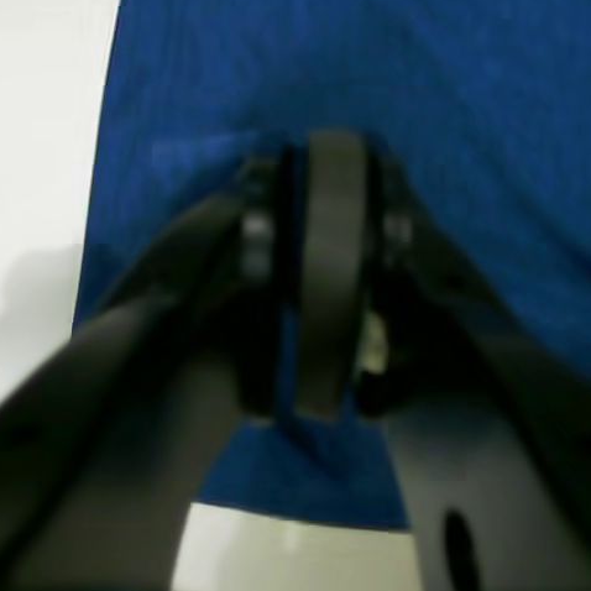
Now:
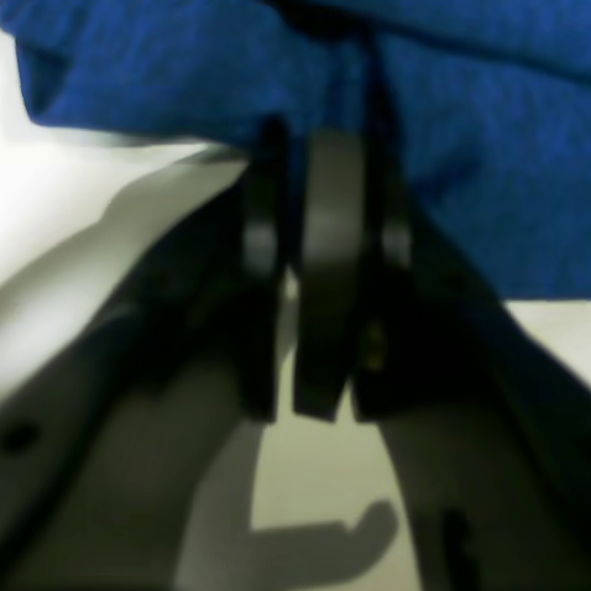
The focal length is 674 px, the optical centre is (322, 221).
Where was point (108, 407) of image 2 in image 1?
on the gripper
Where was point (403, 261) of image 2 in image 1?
on the gripper
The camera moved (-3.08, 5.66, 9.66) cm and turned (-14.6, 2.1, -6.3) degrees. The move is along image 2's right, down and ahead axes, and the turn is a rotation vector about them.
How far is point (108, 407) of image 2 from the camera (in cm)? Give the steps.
In image 1: it moves with the camera, so can't triangulate
Estimated depth ≈ 6.6 cm
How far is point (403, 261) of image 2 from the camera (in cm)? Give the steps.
In image 1: it moves with the camera, so can't triangulate
Estimated depth ≈ 9.1 cm
